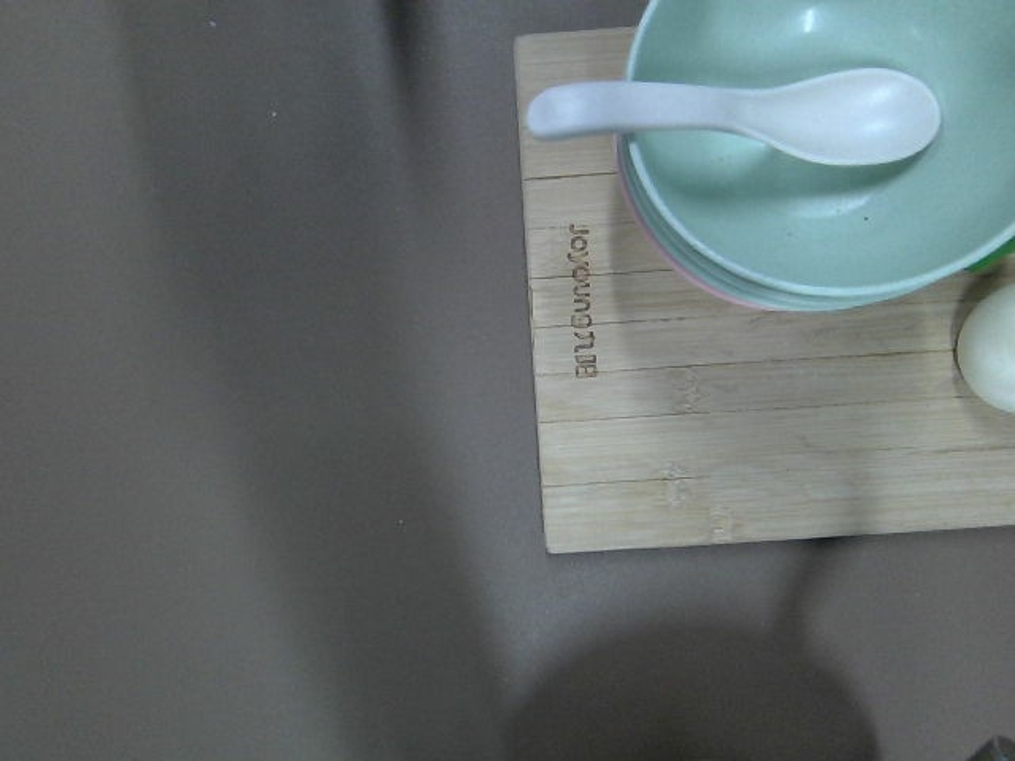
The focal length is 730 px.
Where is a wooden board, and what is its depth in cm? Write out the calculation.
Location: (720, 420)
Opposite edges: (533, 337), (964, 315)
Apparent size = √((964 - 533)² + (337 - 315)²) = 432 px
Physical size ≈ 19.9 cm
Depth = focal length × physical size / apparent size = 730 × 19.9 / 432 = 33.6 cm
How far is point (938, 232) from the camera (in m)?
0.24
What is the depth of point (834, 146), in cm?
26.1
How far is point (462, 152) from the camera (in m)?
0.35
